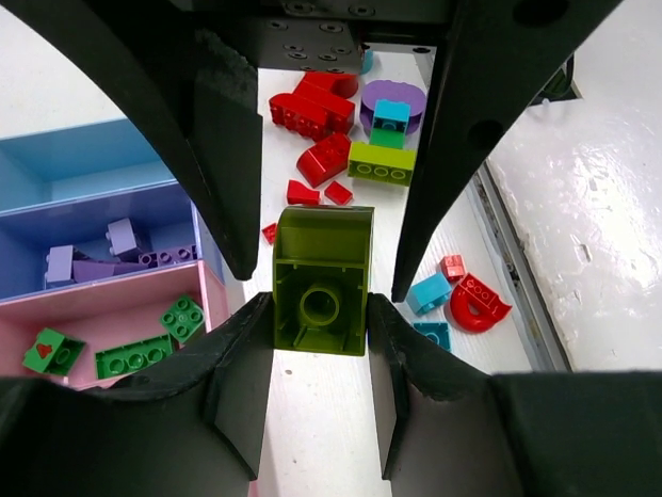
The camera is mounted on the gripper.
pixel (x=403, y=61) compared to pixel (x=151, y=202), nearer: pixel (x=151, y=202)
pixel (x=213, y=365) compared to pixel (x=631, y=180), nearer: pixel (x=213, y=365)
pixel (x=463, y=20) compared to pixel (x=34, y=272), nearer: pixel (x=463, y=20)
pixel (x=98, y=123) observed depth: 14.3 in
